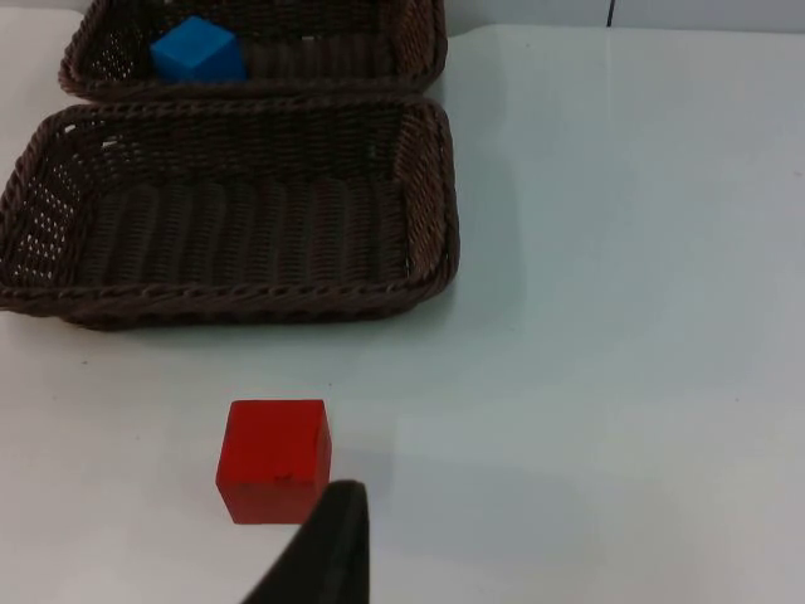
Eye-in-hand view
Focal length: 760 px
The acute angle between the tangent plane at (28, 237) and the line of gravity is 19°.
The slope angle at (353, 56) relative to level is 1°.
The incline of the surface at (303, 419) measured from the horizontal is 2°.
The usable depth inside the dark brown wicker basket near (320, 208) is 50 millimetres.
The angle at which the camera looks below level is 49°.
